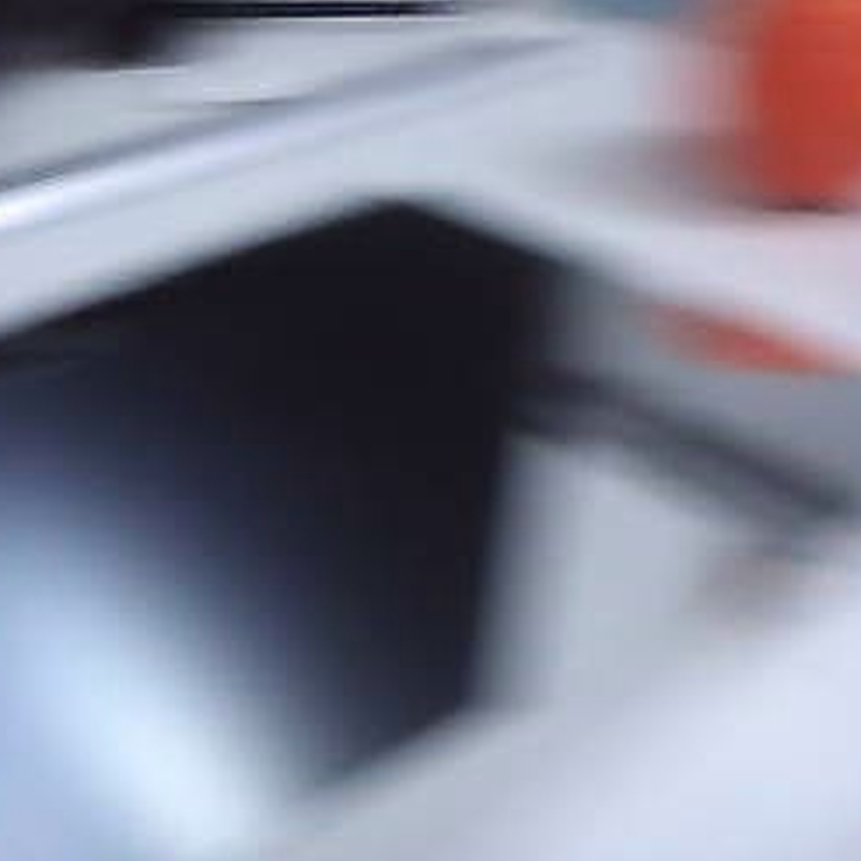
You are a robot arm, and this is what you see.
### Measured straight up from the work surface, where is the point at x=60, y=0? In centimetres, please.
Its height is 2.0 centimetres.

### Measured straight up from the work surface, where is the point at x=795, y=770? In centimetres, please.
Its height is 0.0 centimetres.

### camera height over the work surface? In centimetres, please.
It's 18.0 centimetres up.

